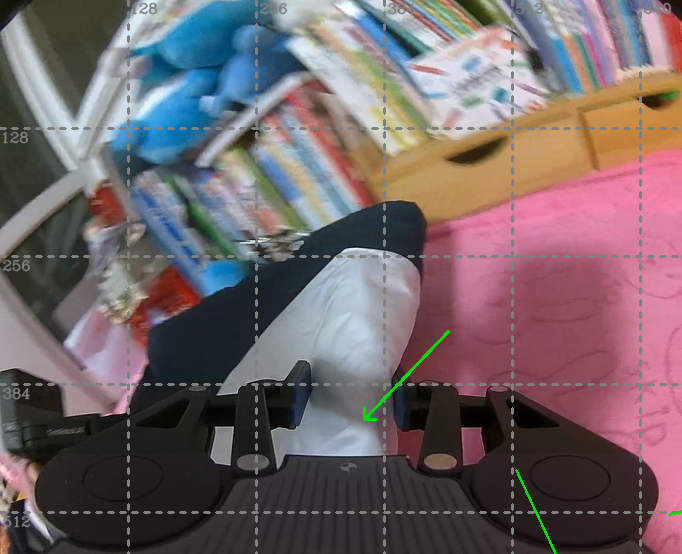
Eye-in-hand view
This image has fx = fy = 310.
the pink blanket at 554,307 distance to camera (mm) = 192
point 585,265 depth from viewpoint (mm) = 195
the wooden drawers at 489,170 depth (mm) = 285
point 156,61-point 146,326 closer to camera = point 156,61
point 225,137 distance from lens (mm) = 370
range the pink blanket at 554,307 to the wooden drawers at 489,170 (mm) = 163
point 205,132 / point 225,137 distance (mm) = 44
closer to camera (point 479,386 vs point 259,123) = point 479,386
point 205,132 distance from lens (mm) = 380
